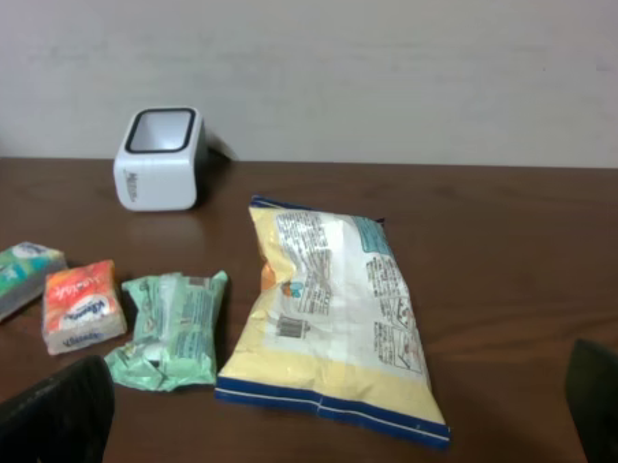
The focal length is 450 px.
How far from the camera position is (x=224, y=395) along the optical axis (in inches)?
9.52

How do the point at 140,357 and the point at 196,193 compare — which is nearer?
the point at 140,357

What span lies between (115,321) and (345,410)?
186 millimetres

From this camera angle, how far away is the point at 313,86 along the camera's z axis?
1.854 ft

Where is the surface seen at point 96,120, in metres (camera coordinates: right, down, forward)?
(-0.297, -0.156, 0.633)

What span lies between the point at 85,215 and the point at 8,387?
0.793ft

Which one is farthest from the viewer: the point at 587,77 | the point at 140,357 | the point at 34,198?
the point at 34,198

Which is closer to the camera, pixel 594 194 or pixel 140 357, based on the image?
pixel 140 357

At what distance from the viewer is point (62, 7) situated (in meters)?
0.556

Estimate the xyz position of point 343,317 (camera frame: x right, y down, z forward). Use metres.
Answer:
(0.022, 0.054, 0.281)

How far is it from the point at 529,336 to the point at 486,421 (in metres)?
0.087

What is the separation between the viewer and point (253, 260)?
0.421 meters

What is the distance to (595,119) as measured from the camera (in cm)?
53.8

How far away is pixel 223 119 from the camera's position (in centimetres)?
60.6

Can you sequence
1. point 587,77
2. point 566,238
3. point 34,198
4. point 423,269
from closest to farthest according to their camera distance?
point 423,269, point 566,238, point 587,77, point 34,198

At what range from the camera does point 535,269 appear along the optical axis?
388 millimetres

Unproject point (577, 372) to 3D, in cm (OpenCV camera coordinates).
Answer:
(5.3, 2.8, 8.5)

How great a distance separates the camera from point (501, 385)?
0.286 metres

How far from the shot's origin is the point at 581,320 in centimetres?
33.2

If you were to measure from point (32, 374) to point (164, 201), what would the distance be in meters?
0.232

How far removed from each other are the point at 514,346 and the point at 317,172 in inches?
13.50

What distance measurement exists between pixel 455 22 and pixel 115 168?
0.416m

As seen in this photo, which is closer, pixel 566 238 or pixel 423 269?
pixel 423 269
